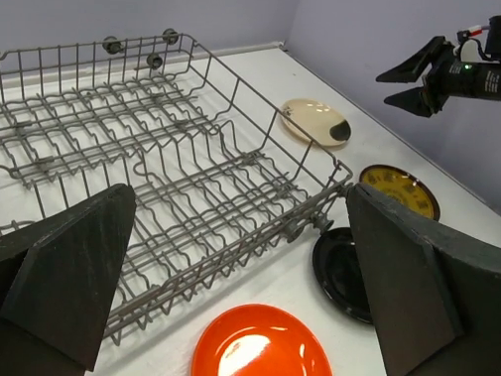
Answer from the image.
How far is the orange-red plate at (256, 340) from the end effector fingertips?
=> It's 34.6 cm.
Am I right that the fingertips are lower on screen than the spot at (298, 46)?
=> Yes.
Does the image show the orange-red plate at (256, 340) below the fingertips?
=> Yes.
